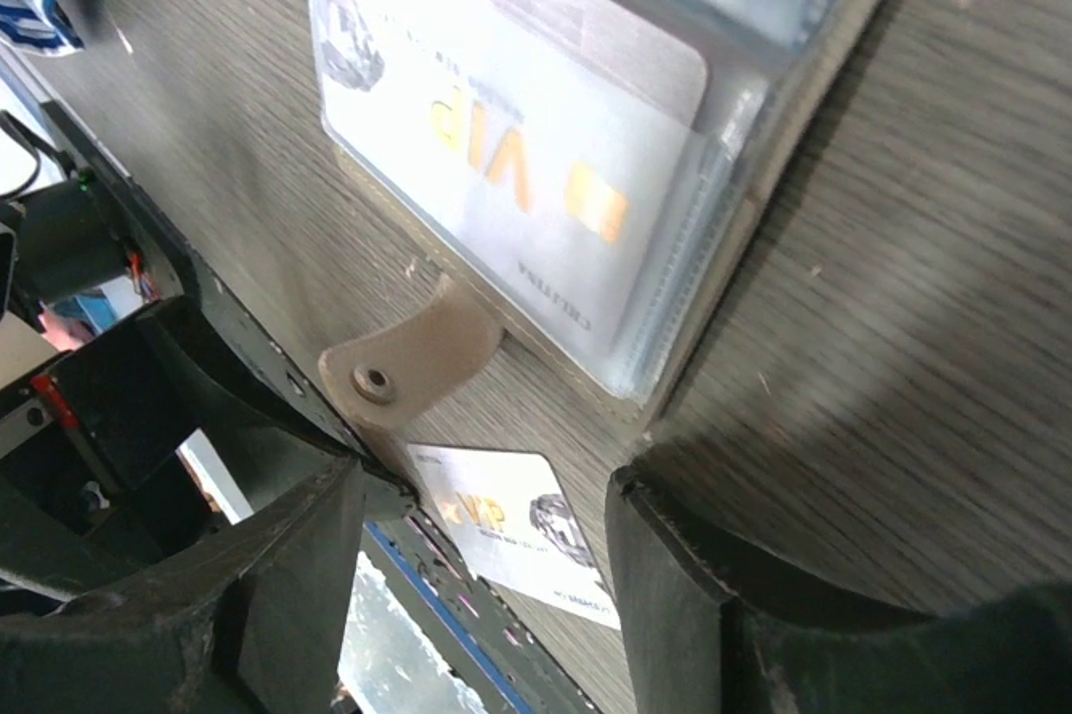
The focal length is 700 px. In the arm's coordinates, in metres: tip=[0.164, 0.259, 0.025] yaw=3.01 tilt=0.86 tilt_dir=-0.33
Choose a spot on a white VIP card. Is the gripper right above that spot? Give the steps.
White VIP card: at (493, 490)
Spot straight below the gripper: (558, 428)
Offset right in the image: about -0.024 m
Offset up in the image: about -0.045 m
Image right, in the arm's axes = (cos(yaw), sin(yaw)) = (cos(3.01), sin(3.01)) = (-0.991, 0.131)
Image up, in the arm's axes = (-sin(yaw), cos(yaw)) = (-0.131, -0.991)
Move = offset right * image right + offset up * image up = -0.024 * (-0.991, 0.131) + (-0.045) * (-0.131, -0.991) = (0.030, 0.041) m
Goal = tip + move = (0.164, 0.259) + (0.030, 0.041) = (0.194, 0.300) m
Distance to move = sqrt(0.030^2 + 0.041^2) = 0.051 m
Lined up (within 0.02 m)? 0.051 >= 0.02, so no
